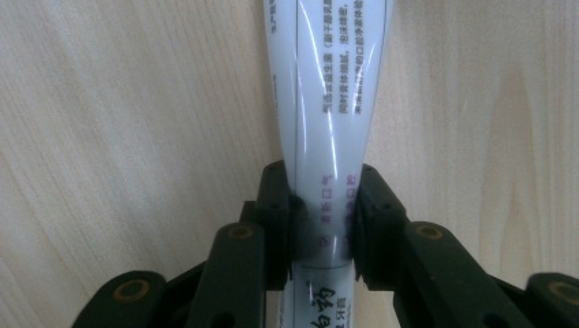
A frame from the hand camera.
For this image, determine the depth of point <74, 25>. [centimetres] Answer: 9.2
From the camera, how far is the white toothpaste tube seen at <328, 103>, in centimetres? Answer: 6.8
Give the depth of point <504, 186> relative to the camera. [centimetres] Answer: 12.4
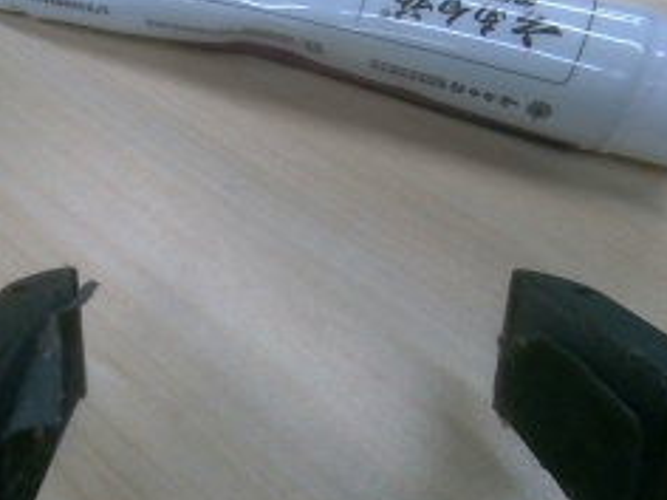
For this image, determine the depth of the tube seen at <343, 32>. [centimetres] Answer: 13.7
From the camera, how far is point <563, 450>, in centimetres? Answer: 8.4
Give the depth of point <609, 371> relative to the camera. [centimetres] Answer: 7.7
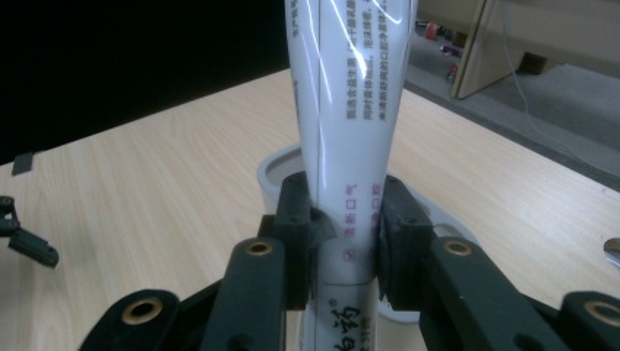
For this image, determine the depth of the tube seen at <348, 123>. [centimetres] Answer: 7.7
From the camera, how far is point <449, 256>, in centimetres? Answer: 6.5
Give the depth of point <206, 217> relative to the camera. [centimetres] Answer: 34.6
